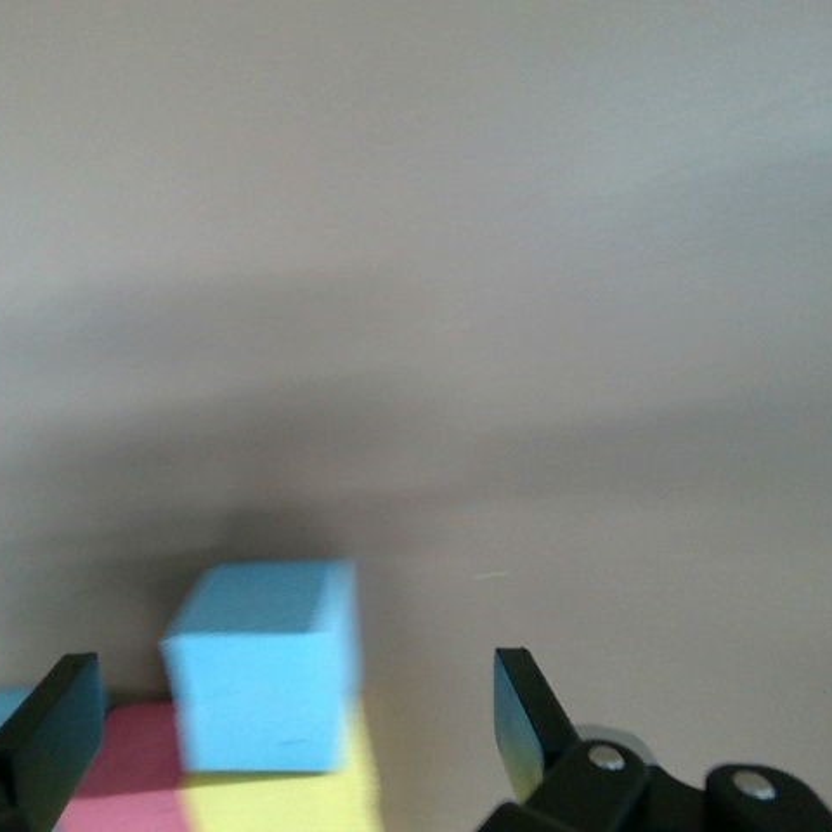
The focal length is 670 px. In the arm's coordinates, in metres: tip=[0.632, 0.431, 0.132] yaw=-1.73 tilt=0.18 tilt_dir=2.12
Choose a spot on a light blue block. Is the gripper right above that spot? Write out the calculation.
Light blue block: pixel (262, 650)
Spot straight below the gripper: (355, 488)
Error right in the image ≈ -0.028 m
Error up in the image ≈ -0.045 m
Image right, in the arm's axes = (cos(yaw), sin(yaw)) = (cos(-1.73), sin(-1.73)) = (-0.159, -0.987)
Image up, in the arm's axes = (-sin(yaw), cos(yaw)) = (0.987, -0.159)
Move = error right * image right + error up * image up = -0.028 * (-0.159, -0.987) + (-0.045) * (0.987, -0.159) = (-0.040, 0.035) m
New position = tip + move = (0.632, 0.431) + (-0.040, 0.035) = (0.592, 0.466) m
Distance to move = sqrt((-0.040)^2 + 0.035^2) = 0.053 m
Lined up (within 0.02 m)? 0.053 >= 0.02, so no
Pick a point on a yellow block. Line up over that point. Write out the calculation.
Yellow block: pixel (335, 801)
Spot straight below the gripper: (355, 488)
Error right in the image ≈ -0.002 m
Error up in the image ≈ -0.114 m
Image right, in the arm's axes = (cos(yaw), sin(yaw)) = (cos(-1.73), sin(-1.73)) = (-0.159, -0.987)
Image up, in the arm's axes = (-sin(yaw), cos(yaw)) = (0.987, -0.159)
Move = error right * image right + error up * image up = -0.002 * (-0.159, -0.987) + (-0.114) * (0.987, -0.159) = (-0.112, 0.020) m
New position = tip + move = (0.632, 0.431) + (-0.112, 0.020) = (0.520, 0.451) m
Distance to move = sqrt((-0.112)^2 + 0.020^2) = 0.114 m
Lined up to begin with (within 0.02 m)? 0.114 >= 0.02, so no
